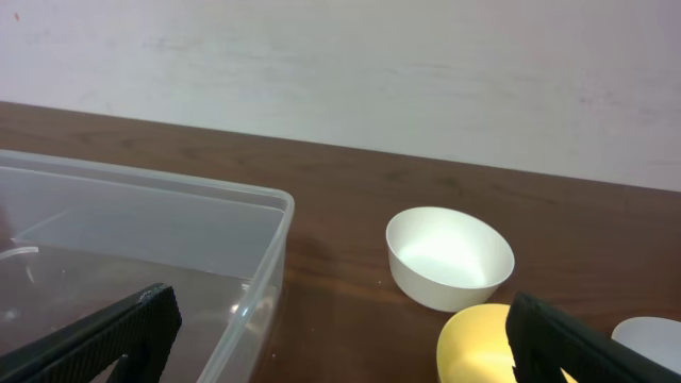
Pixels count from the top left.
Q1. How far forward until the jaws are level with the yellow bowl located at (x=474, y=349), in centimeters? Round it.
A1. 12

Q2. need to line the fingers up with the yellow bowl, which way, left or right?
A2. right

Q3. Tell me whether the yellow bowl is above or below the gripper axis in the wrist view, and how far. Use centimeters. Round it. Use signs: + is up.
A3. -16

